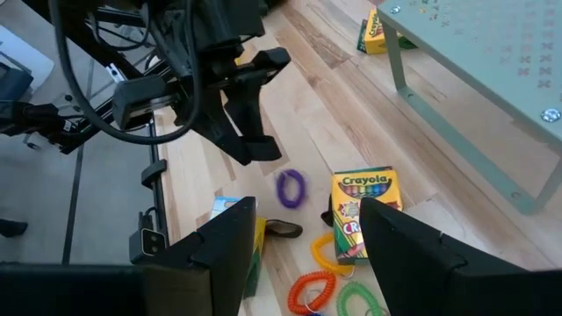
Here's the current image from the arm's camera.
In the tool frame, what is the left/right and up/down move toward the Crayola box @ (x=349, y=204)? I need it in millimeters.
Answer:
right by 64 mm, down by 99 mm
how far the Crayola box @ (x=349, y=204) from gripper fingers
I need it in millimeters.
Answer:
215 mm
